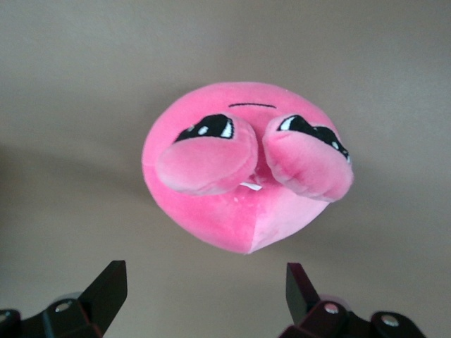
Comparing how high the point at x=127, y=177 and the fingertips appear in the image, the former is higher.
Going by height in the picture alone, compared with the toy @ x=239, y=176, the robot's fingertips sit lower.
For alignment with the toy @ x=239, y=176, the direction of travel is right.
